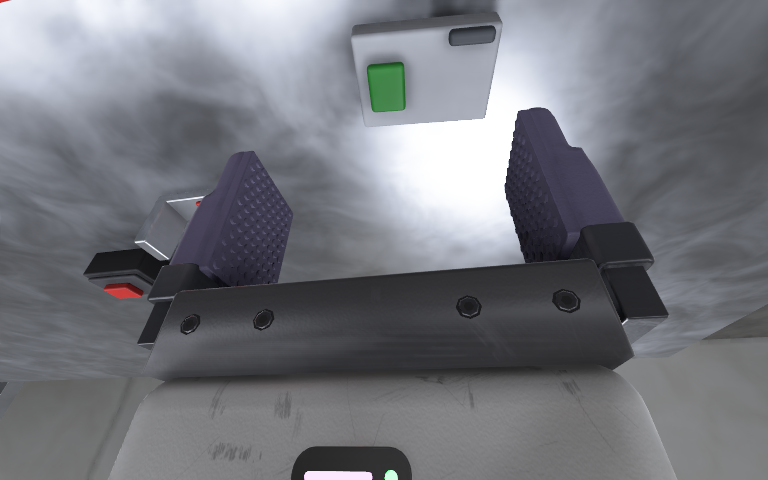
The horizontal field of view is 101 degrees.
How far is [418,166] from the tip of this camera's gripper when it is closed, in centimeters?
10.0

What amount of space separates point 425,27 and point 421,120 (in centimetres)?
4.5

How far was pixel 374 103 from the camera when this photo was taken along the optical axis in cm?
16.5

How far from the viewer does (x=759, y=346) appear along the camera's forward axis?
2.737 metres

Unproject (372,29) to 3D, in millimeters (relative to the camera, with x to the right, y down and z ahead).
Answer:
(-5, -96, 146)

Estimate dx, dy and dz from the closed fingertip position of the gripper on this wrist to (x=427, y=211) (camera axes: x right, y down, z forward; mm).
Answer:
(35, 5, 133)

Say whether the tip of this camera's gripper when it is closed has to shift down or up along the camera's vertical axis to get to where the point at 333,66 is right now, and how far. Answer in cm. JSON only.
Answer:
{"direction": "up", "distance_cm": 6.3}

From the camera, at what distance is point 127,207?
0.856ft

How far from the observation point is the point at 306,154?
0.215 meters

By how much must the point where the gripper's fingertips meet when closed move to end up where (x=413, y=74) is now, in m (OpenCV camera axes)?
(0.014, -0.054, 0.029)

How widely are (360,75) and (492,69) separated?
64 mm

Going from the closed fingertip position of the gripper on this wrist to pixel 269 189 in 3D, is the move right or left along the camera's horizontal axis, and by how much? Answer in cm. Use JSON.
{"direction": "left", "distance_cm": 4.7}

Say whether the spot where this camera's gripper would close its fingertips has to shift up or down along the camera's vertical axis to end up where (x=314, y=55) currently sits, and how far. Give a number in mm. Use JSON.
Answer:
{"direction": "up", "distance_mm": 67}

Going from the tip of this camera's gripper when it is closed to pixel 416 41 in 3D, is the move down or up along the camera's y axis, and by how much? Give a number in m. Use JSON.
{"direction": "up", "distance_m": 0.062}

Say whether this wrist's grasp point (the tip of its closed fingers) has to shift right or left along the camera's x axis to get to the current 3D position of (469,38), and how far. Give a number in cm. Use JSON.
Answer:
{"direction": "right", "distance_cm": 3.6}

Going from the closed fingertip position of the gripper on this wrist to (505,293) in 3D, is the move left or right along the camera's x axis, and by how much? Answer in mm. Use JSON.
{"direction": "right", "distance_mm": 23}

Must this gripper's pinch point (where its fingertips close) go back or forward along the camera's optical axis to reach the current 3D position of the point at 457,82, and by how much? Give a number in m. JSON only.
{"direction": "forward", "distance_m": 0.032}

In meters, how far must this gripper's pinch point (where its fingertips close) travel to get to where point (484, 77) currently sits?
0.078

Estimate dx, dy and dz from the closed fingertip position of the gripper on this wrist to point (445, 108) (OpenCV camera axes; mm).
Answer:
(32, -43, 43)

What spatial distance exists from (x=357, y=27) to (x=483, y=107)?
75 mm
